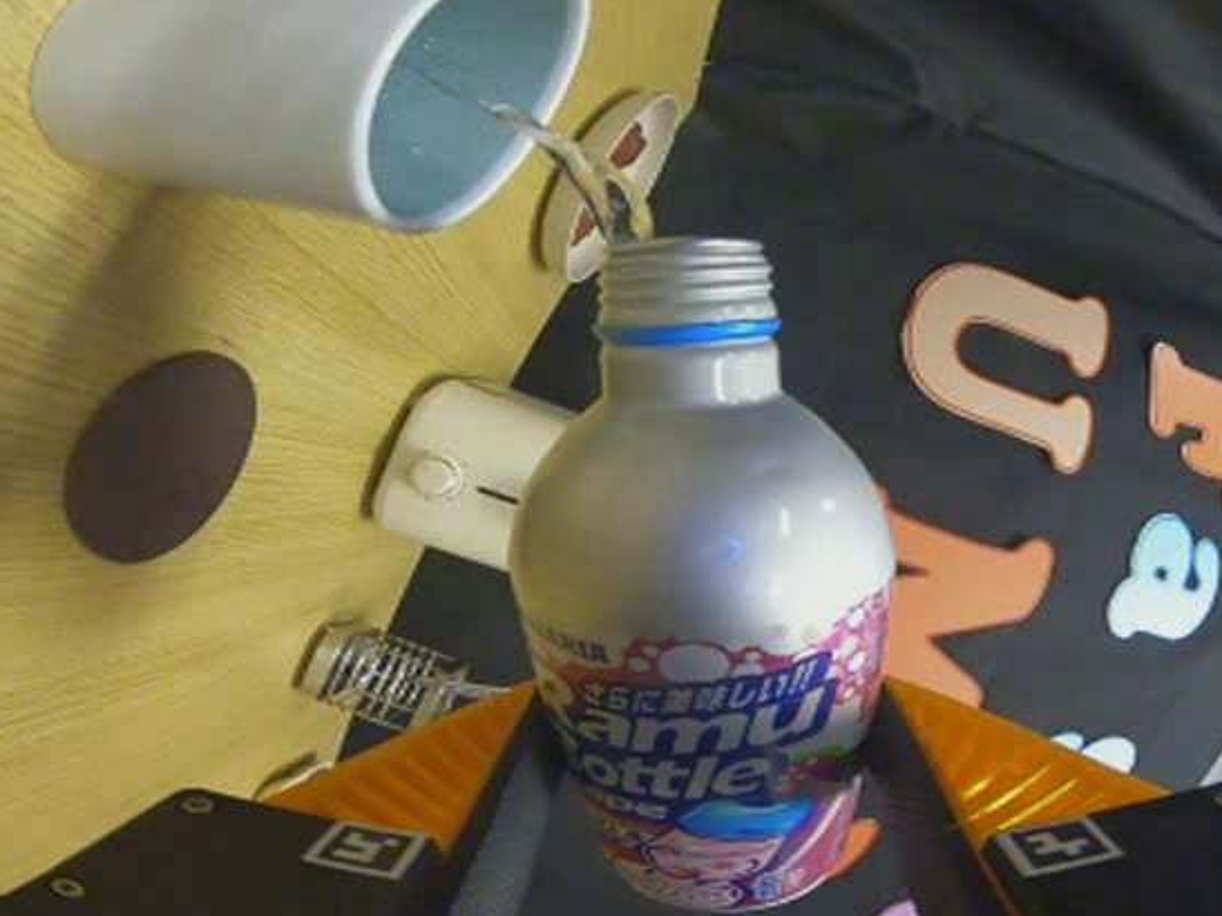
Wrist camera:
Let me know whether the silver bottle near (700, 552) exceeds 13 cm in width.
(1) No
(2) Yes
(1) No

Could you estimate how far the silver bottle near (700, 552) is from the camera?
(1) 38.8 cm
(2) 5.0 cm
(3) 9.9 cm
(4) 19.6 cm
(3) 9.9 cm

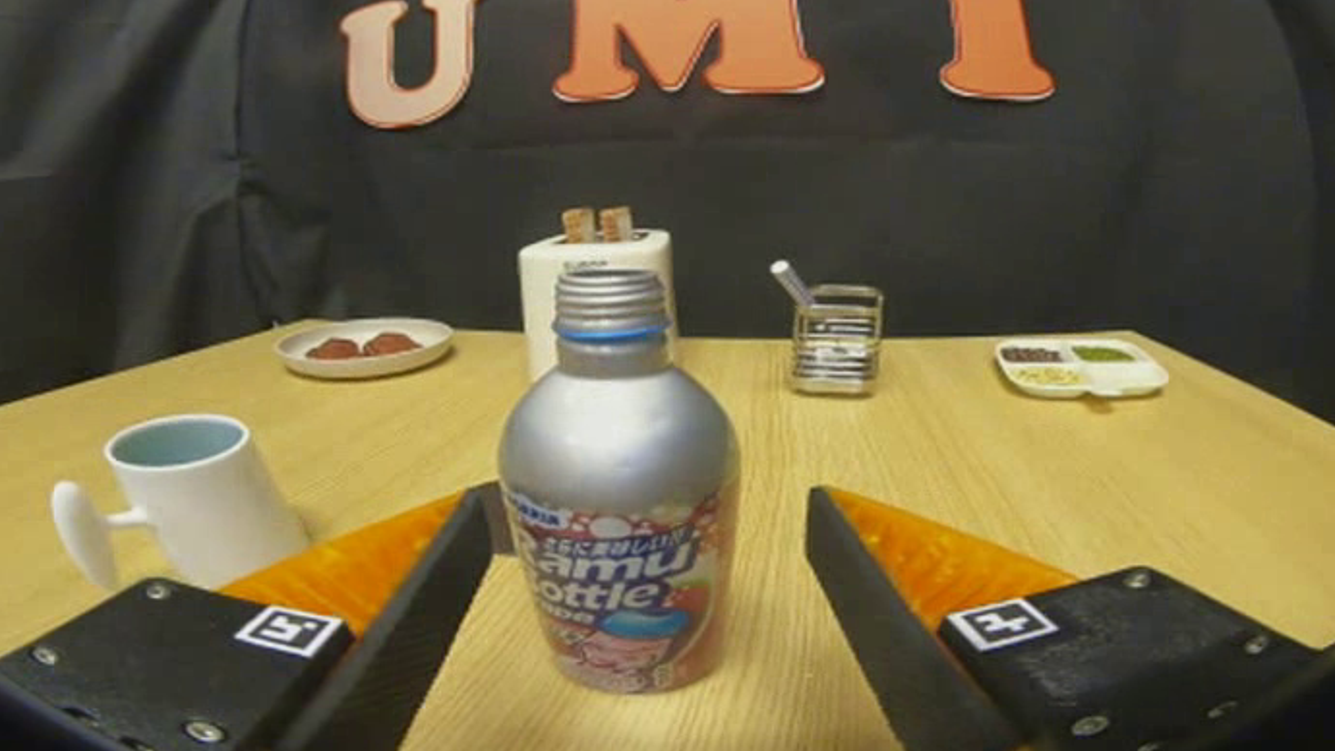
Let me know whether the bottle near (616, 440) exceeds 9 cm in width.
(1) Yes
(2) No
(2) No

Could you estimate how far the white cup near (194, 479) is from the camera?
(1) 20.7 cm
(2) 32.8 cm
(1) 20.7 cm

